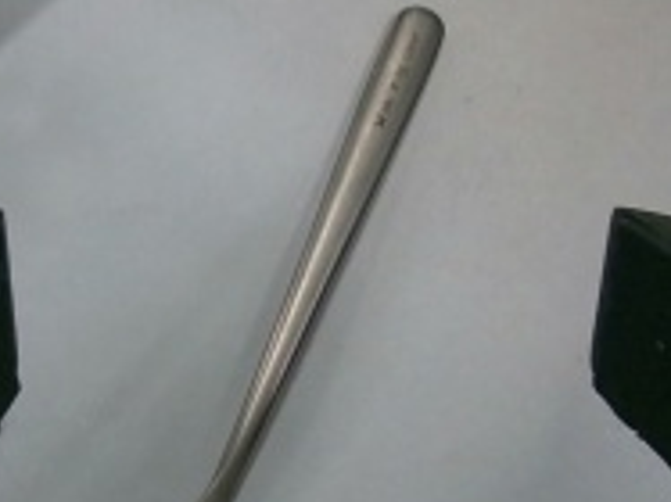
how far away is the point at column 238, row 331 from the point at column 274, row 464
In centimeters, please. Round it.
Approx. 3 centimeters
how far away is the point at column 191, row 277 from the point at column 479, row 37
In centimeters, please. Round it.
Approx. 10 centimeters
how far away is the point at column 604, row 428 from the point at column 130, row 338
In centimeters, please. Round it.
Approx. 10 centimeters
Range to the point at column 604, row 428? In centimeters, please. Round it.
Approx. 17 centimeters
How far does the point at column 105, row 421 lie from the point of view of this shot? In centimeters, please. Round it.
Approx. 16 centimeters
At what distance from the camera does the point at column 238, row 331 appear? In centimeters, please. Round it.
Approx. 17 centimeters
